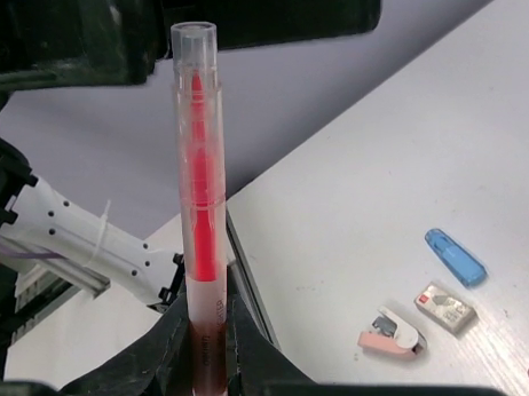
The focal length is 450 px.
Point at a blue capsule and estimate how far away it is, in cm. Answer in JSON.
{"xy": [466, 269], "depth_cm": 47.8}
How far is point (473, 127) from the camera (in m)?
0.582
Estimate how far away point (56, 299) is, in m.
1.006
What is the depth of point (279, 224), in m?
0.705
